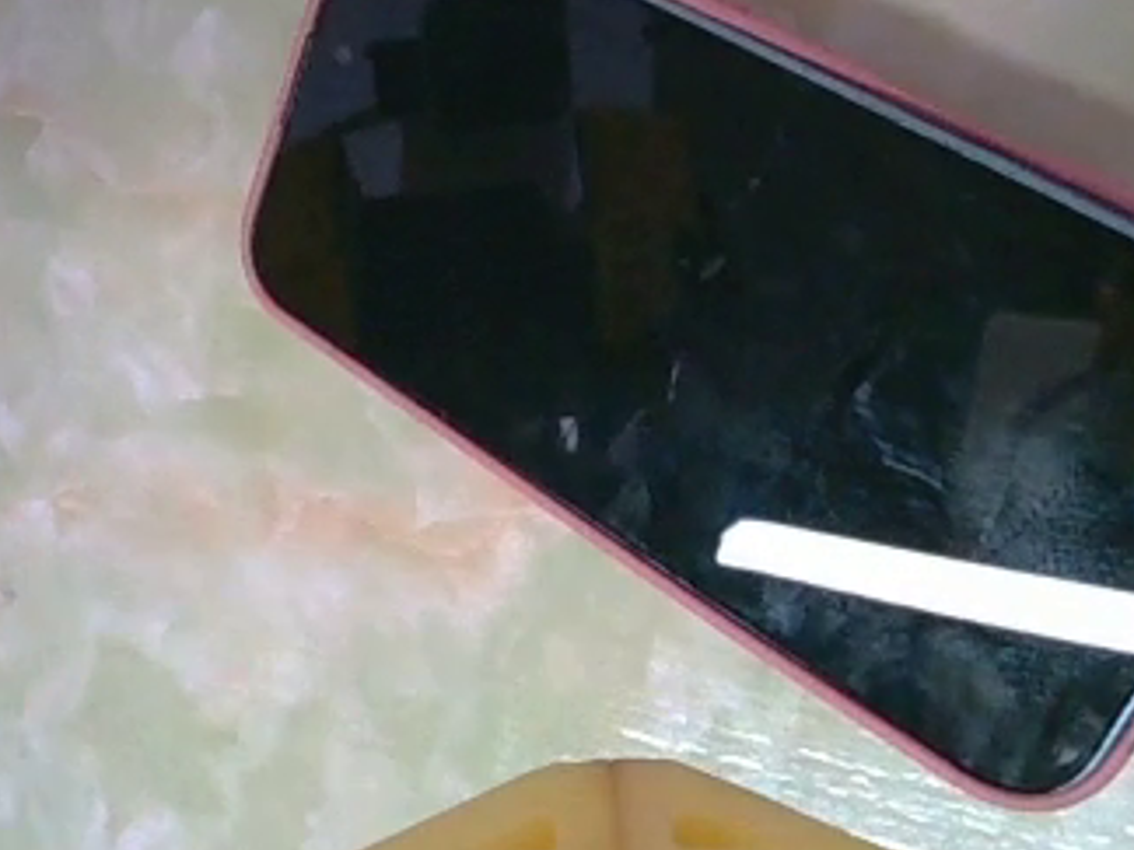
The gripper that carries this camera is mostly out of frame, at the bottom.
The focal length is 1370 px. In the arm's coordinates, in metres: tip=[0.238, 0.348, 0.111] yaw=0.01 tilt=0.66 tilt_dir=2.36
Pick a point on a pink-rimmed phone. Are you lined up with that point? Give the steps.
Pink-rimmed phone: at (778, 337)
Going straight down, the gripper lands at: (957, 594)
Gap right in the picture ≈ -0.022 m
Gap up in the picture ≈ 0.033 m
Picture right, in the arm's axes = (cos(yaw), sin(yaw)) = (cos(0.01), sin(0.01)) = (1.000, 0.010)
Picture up, in the arm's axes = (-sin(yaw), cos(yaw)) = (-0.010, 1.000)
Move = gap right × picture right + gap up × picture up = -0.022 × (1.000, 0.010) + 0.033 × (-0.010, 1.000) = (-0.022, 0.033) m
Target = tip + move = (0.238, 0.348) + (-0.022, 0.033) = (0.216, 0.381) m
Length of the move = √((-0.022)² + 0.033²) = 0.040 m
Lined up (within 0.02 m)? 0.040 ≥ 0.02, so no
